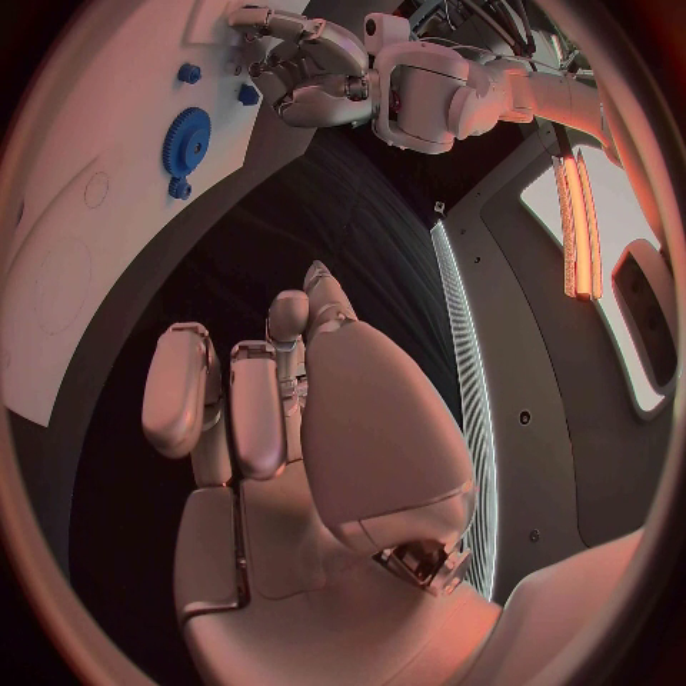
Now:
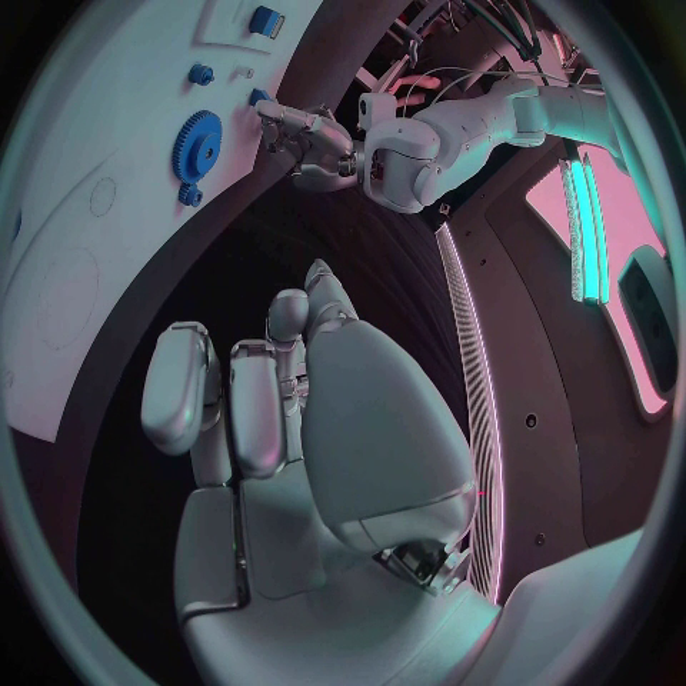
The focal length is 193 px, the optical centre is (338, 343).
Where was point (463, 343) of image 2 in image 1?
[458, 342]
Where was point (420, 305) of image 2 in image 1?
[414, 302]
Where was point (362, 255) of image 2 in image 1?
[355, 251]
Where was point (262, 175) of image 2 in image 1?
[253, 170]
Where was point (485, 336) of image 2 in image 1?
[479, 334]
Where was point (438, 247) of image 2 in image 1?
[432, 245]
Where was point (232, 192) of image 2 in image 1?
[222, 186]
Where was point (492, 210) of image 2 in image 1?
[487, 209]
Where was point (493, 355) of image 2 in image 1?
[487, 353]
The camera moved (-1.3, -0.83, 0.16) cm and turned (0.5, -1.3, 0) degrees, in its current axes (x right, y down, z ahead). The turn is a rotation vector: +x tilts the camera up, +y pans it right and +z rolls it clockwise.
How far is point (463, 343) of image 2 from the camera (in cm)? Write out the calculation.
In image 1: (458, 342)
Lens distortion: too large to triangulate
Estimated depth ≈ 152.0 cm
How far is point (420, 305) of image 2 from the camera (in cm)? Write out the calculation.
In image 1: (414, 302)
Lens distortion: small
Without the rotation = (414, 302) rotated by (-0.5, 1.3, 0) degrees = (419, 303)
Disparity in y = 303 − 305 = -2 px, too small to triangulate
Estimated depth ≈ 131.4 cm
